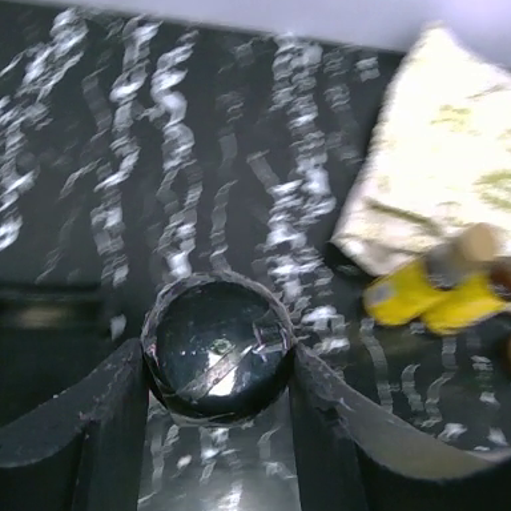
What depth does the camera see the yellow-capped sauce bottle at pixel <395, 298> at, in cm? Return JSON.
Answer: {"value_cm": 41.9}
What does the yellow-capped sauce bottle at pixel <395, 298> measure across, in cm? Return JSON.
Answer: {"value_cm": 3.5}
